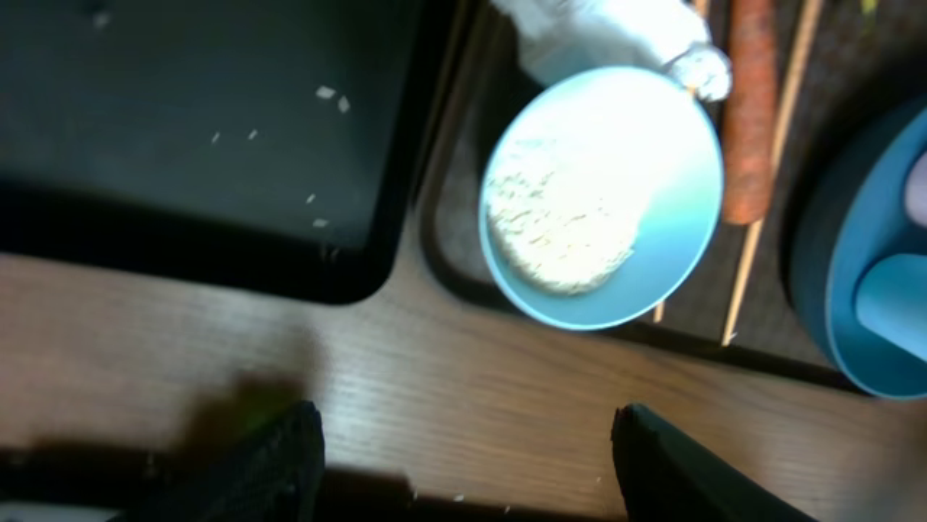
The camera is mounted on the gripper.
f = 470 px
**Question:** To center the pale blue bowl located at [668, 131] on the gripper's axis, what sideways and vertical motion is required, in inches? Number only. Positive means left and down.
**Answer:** (-3.8, -1.2)

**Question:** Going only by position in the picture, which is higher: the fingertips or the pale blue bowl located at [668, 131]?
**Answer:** The pale blue bowl located at [668, 131]

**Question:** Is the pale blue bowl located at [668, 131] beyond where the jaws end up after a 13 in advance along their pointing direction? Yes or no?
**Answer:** No

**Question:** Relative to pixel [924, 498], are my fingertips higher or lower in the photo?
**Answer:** Higher

